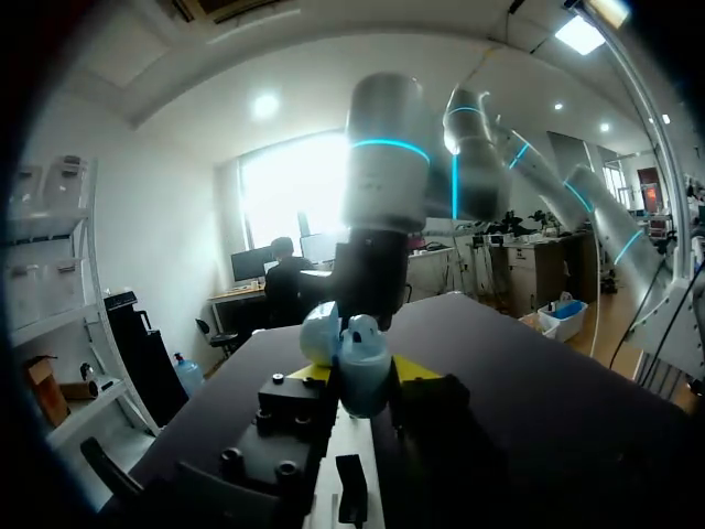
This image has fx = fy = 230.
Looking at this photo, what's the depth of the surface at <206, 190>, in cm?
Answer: Roughly 237.5 cm from the viewpoint.
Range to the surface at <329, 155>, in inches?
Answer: Close to 106.6 in.
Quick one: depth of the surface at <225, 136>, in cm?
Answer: 204.3 cm from the camera.
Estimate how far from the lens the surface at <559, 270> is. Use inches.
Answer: It's 53.6 in away.
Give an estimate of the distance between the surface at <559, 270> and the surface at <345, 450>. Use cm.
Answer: Roughly 197.8 cm in a straight line.
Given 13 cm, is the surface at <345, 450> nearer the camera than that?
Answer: no
